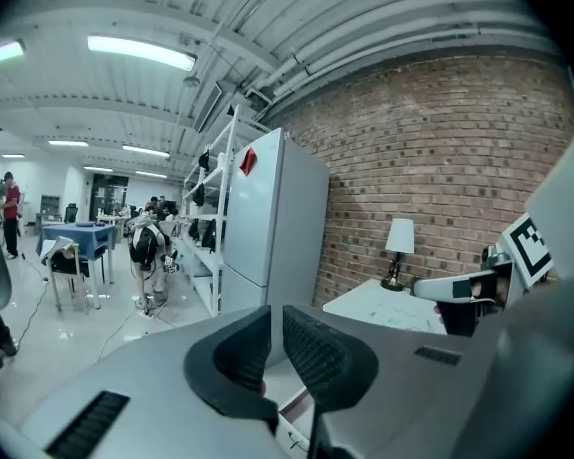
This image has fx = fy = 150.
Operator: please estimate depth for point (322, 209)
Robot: About 110.5 cm from the camera.
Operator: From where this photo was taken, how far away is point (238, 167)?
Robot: 101.1 cm or so.
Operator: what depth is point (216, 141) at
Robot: I'd say 144.2 cm.
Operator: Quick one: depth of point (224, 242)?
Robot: Maybe 109.4 cm.
